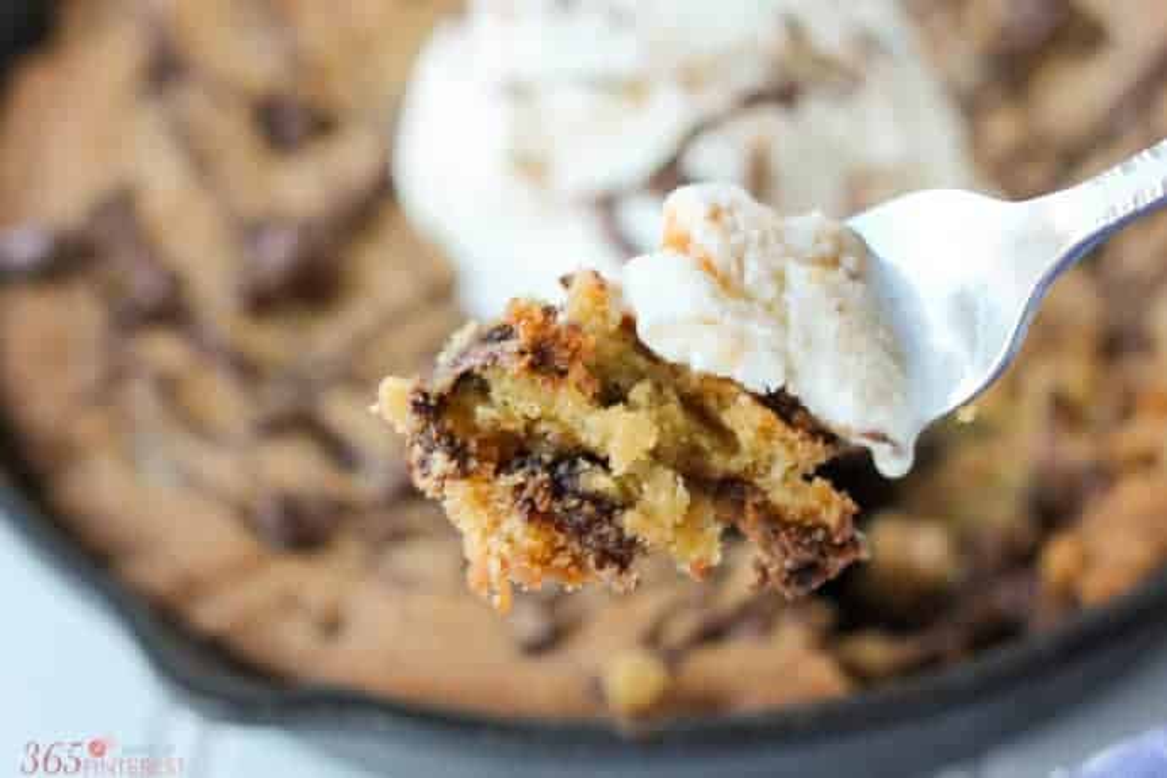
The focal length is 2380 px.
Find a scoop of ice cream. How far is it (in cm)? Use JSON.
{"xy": [775, 313], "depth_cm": 24.1}
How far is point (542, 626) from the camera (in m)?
0.32
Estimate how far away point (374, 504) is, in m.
0.34
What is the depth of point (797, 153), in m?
0.33
